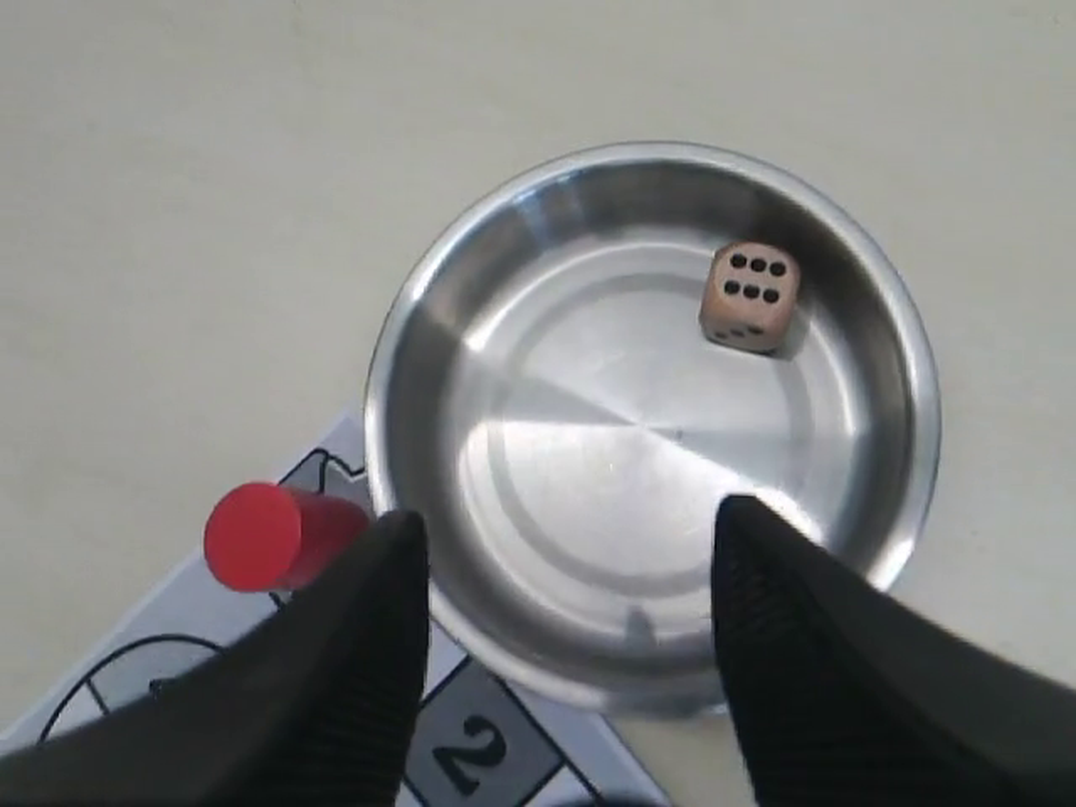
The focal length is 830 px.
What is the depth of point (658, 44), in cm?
34.1
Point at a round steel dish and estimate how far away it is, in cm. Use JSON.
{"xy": [562, 424], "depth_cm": 30.4}
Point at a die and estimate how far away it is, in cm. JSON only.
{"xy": [752, 284], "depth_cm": 27.2}
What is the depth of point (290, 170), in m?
0.361
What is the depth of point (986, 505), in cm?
27.1
